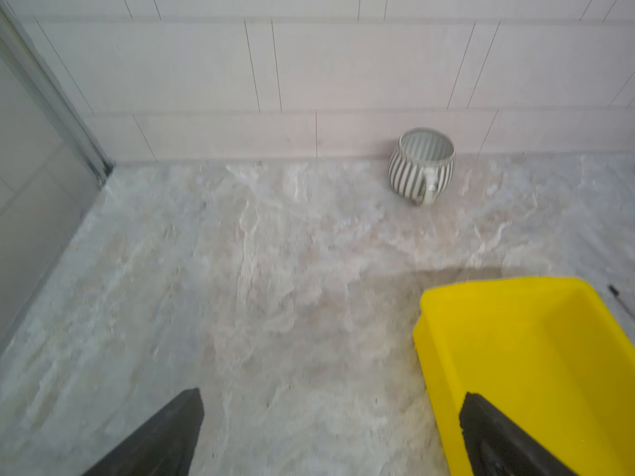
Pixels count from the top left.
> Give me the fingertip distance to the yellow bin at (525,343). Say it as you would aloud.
thirty centimetres
